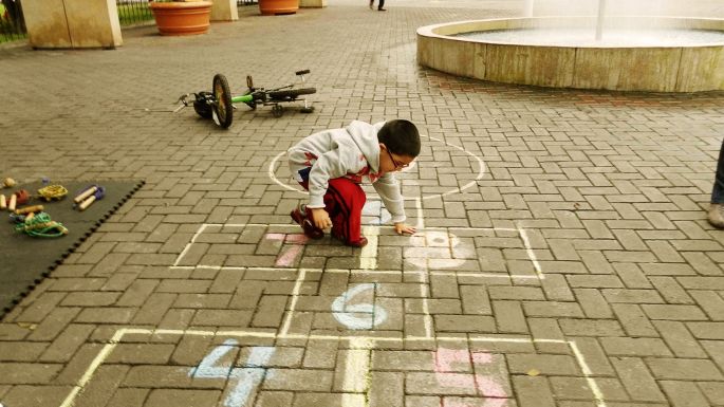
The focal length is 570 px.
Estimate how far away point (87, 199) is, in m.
4.867
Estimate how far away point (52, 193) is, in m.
4.930
